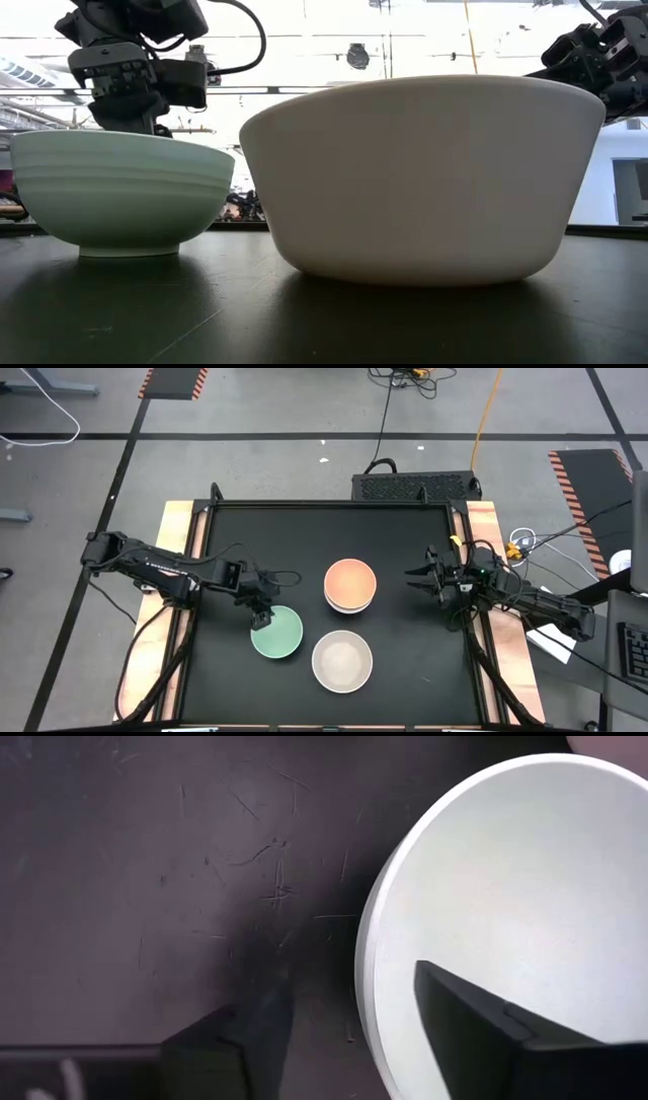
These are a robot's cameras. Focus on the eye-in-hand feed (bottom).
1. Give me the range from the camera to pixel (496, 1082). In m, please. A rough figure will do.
0.06 m
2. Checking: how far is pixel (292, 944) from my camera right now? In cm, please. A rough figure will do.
18 cm
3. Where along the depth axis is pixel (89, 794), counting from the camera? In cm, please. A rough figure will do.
16 cm
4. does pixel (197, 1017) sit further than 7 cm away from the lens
yes
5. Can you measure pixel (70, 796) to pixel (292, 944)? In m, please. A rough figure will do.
0.13 m
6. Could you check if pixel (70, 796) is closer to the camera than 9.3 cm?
no
